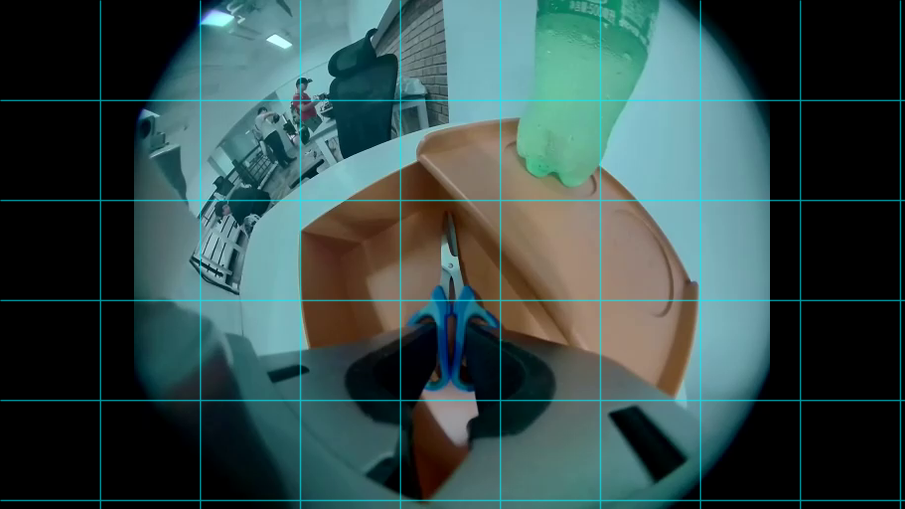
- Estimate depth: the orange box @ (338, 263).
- 5.2 in.
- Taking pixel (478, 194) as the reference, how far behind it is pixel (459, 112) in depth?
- 9.6 in.
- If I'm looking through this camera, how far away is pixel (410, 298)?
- 4.8 in.
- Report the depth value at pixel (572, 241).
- 2.7 in.
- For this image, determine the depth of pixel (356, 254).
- 5.6 in.
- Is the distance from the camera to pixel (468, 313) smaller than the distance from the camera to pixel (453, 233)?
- Yes.
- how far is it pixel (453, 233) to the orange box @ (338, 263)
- 4.8 in.
